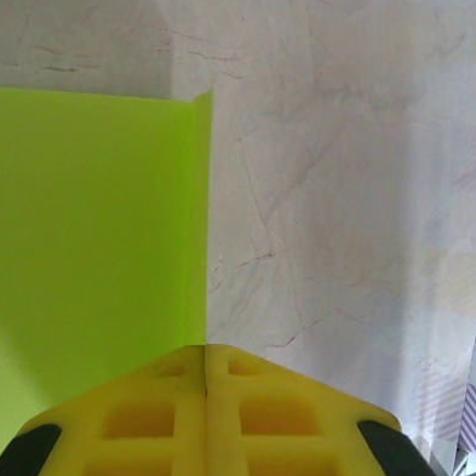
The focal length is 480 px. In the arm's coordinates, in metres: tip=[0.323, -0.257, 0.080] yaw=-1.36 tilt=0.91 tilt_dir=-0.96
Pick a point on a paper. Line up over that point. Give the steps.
Paper: at (36, 217)
Where the gripper would land: (47, 304)
Error right in the image: about -0.001 m
Error up in the image: about 0.024 m
Image right, in the arm's axes = (cos(yaw), sin(yaw)) = (cos(-1.36), sin(-1.36)) = (0.209, -0.978)
Image up, in the arm's axes = (-sin(yaw), cos(yaw)) = (0.978, 0.209)
Move = error right * image right + error up * image up = -0.001 * (0.209, -0.978) + 0.024 * (0.978, 0.209) = (0.023, 0.006) m
Target = tip + move = (0.323, -0.257) + (0.023, 0.006) = (0.346, -0.251) m
Length of the move = sqrt(0.023^2 + 0.006^2) = 0.024 m
Already lined up (within 0.02 m)? 0.024 >= 0.02, so no
